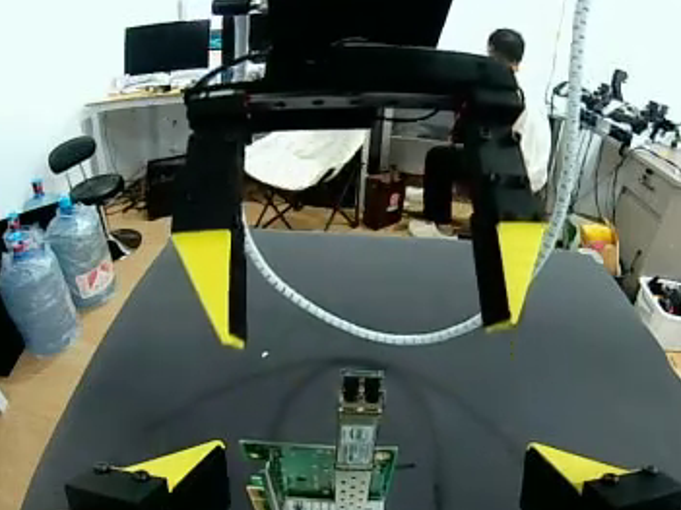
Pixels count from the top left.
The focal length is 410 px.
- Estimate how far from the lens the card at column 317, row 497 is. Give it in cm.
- 16.8 centimeters
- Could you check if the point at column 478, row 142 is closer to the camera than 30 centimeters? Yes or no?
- yes
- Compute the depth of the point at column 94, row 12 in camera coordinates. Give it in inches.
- 76.3 inches
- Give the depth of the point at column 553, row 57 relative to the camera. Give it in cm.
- 242.1 centimeters
